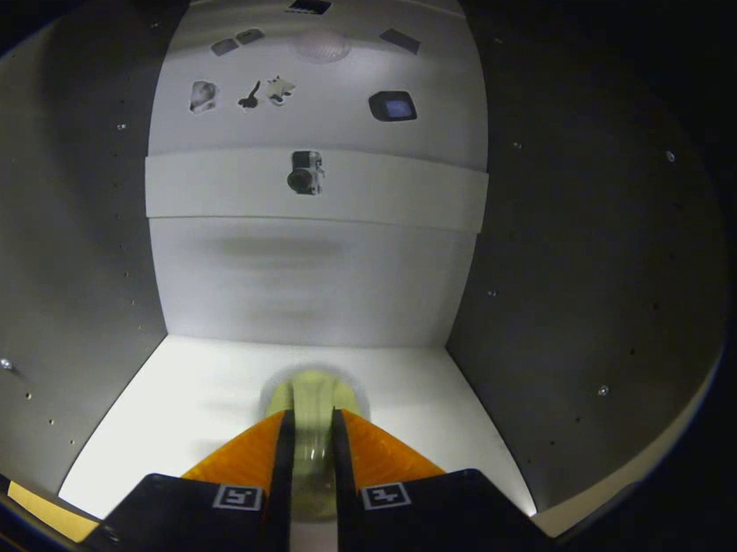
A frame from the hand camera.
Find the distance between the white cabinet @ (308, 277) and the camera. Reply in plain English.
Along the camera's viewing axis, the white cabinet @ (308, 277) is 10.8 in out.

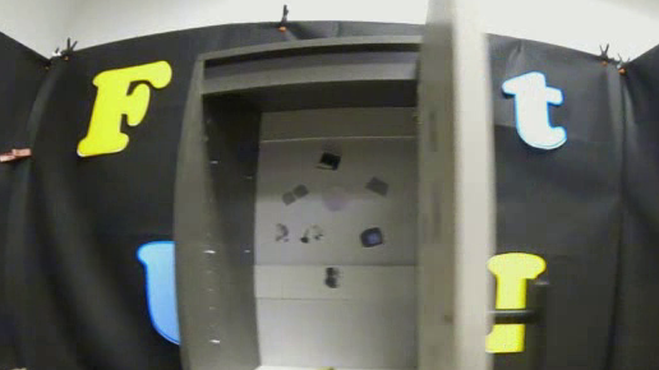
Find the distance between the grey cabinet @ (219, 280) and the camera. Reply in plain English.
Along the camera's viewing axis, the grey cabinet @ (219, 280) is 26.0 in out.

